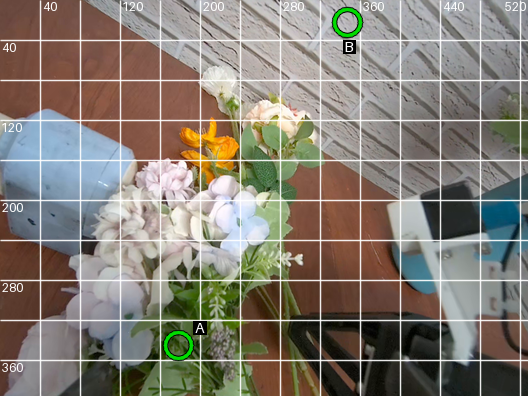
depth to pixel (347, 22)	44.4 centimeters
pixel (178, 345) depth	18.2 centimeters
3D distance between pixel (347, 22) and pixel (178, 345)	46.8 centimeters
